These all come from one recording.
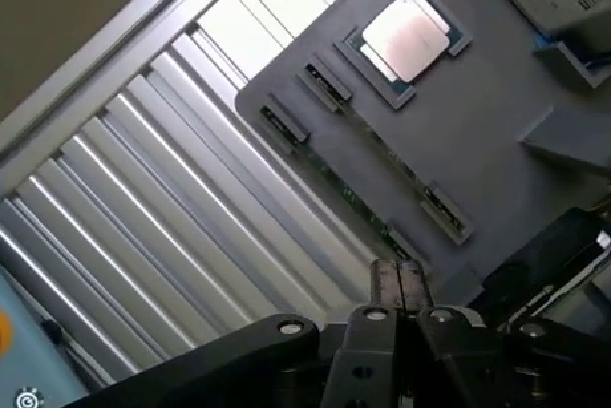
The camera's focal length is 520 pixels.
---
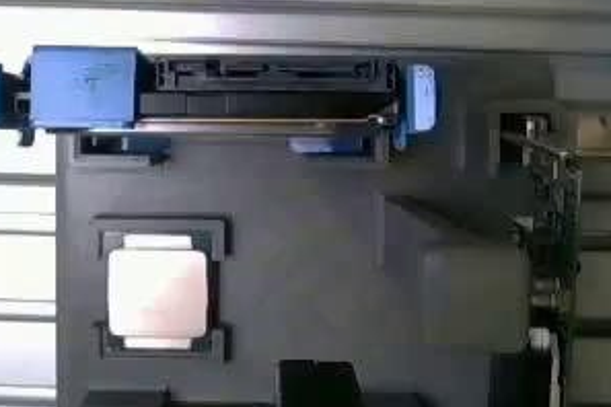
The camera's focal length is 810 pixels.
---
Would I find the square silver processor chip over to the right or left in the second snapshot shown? left
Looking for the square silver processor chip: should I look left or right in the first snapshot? right
